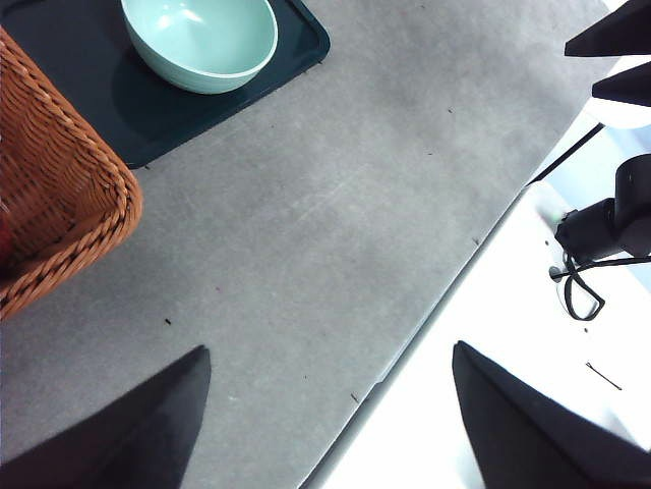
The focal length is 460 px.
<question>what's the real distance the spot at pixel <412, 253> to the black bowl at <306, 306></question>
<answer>This image doesn't seem to have a black bowl in it.</answer>
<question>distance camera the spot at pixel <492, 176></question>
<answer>535 mm</answer>
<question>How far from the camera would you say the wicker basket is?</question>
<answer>319 mm</answer>
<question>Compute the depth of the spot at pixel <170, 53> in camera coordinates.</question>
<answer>402 mm</answer>
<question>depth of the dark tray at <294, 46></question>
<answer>466 mm</answer>
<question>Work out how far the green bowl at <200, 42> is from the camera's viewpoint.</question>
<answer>421 mm</answer>
